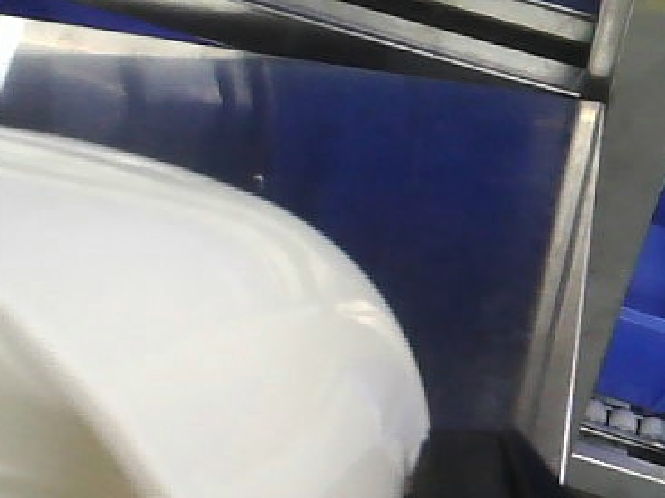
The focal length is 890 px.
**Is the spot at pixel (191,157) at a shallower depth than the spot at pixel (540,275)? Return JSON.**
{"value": false}

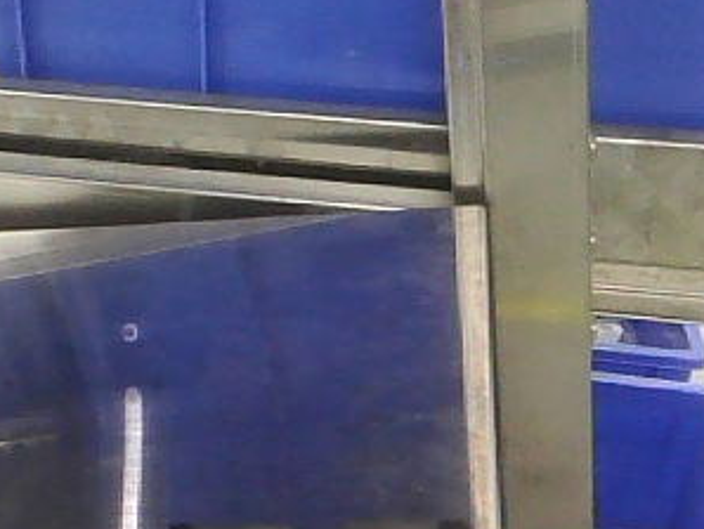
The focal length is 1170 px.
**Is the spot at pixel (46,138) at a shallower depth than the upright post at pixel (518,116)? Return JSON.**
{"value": false}

